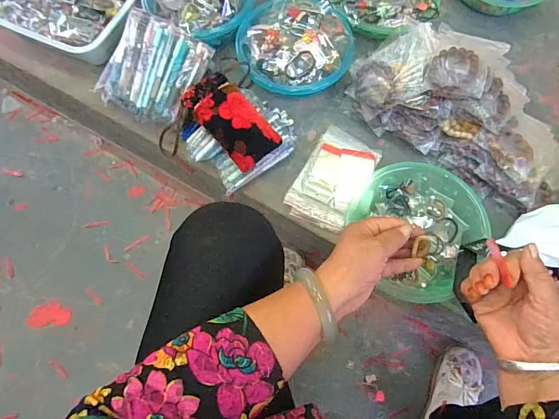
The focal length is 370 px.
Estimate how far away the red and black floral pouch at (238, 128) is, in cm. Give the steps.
Edge pixels: (188, 88), (256, 165)
True size ≈ 18.4 cm
Size in the image = √((256 − 188)² + (165 − 88)²) = 103 px
Distance from the camera = focal length × true size / size in the image = 370 × 18.4 / 103 = 66.1 cm
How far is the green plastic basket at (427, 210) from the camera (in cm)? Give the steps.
Edge pixels: (345, 223), (490, 224)
True size ≈ 25.3 cm
Size in the image = √((490 − 345)² + (224 − 223)²) = 145 px
Distance from the camera = focal length × true size / size in the image = 370 × 25.3 / 145 = 64.6 cm
